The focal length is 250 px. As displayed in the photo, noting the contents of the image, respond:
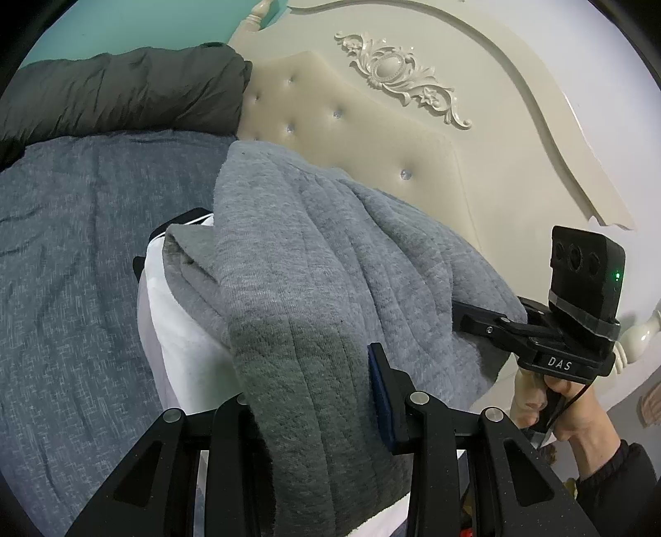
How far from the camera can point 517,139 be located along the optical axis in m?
0.263

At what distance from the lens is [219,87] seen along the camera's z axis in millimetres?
452

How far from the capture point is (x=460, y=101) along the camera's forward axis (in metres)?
0.296

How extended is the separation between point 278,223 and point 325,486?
106 mm

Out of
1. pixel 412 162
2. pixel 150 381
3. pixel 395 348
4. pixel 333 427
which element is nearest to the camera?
pixel 333 427

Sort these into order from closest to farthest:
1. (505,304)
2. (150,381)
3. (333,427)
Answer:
(333,427) < (505,304) < (150,381)

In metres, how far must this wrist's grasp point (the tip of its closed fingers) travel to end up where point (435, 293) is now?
0.071

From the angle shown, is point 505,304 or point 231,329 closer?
point 231,329

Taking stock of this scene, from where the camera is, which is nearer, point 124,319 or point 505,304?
point 505,304

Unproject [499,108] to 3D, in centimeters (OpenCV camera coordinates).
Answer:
(25.7, -26.9, 26.1)

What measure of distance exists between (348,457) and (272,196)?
0.119m

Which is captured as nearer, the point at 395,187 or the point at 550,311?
the point at 550,311

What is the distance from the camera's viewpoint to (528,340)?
4.79 inches

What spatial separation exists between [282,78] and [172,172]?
13.38 inches

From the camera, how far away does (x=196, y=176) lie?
18.54 inches

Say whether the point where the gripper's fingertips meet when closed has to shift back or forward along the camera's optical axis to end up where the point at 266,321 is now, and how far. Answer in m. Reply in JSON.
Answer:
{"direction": "back", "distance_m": 0.048}

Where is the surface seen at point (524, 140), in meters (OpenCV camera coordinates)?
(0.285, -0.213, 0.256)

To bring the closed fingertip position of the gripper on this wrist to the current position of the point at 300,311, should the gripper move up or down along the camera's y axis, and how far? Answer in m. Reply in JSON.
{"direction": "up", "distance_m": 0.026}

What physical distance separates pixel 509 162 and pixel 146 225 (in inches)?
23.22

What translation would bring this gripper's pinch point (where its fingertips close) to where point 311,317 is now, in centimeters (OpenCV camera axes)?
(-0.6, -2.3, -4.2)

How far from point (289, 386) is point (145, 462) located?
0.169ft

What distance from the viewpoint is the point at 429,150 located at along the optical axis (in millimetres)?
350

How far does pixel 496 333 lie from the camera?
0.141m

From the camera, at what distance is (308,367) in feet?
0.261

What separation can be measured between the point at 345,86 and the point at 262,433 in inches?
21.34

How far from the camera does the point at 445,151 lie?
13.22 inches

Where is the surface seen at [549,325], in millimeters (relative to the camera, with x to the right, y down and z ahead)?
(178, 33, 153)
